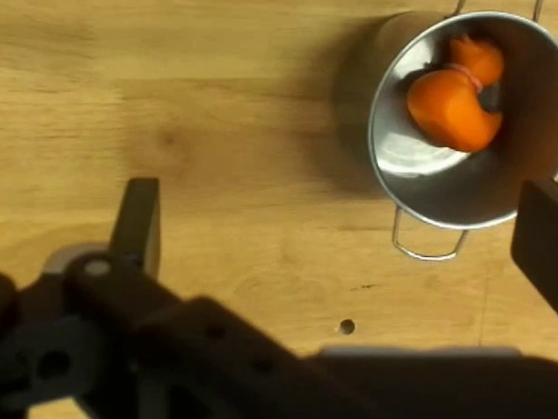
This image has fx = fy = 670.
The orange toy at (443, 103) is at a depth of 32.3 cm.
